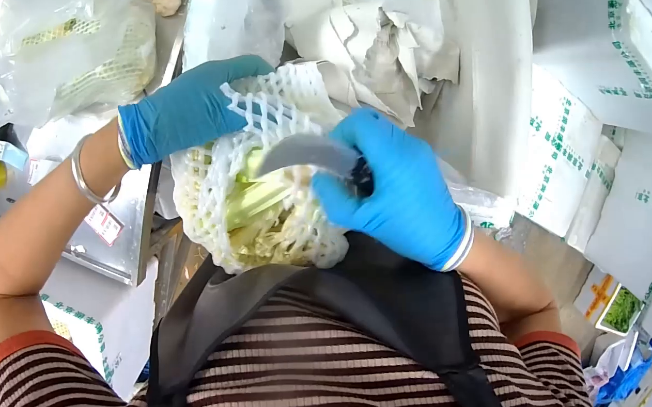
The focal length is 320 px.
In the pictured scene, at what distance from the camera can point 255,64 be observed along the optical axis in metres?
0.256

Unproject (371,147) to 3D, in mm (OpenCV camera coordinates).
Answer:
(30, -36, 204)

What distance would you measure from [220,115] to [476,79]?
0.386m

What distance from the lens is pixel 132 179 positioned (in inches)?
24.42

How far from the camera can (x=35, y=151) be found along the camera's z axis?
56.0cm

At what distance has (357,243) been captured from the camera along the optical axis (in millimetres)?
321

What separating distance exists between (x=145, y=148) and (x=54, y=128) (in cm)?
64.3

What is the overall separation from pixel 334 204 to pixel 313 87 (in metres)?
0.130

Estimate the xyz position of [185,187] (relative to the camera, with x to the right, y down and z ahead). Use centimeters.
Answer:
(-11.6, -1.6, 24.8)

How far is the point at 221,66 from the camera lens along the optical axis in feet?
0.773

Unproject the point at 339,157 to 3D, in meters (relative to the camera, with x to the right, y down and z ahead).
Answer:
(0.009, -0.029, 0.202)

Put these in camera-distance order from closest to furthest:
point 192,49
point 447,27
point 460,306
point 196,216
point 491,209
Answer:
point 460,306 → point 196,216 → point 192,49 → point 491,209 → point 447,27

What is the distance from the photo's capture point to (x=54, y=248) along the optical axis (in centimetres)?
19.4

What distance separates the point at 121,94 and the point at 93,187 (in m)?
0.411

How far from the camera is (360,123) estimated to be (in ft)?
0.677

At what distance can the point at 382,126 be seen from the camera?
0.209 meters

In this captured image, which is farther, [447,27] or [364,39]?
[447,27]

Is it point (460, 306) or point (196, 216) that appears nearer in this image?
point (460, 306)

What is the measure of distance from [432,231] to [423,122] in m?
0.487

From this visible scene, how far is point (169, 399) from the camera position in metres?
0.146

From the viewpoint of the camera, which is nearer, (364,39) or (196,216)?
(196,216)

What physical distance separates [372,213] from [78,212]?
229mm

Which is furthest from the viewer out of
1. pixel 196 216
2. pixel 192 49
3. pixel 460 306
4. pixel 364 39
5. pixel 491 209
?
pixel 364 39
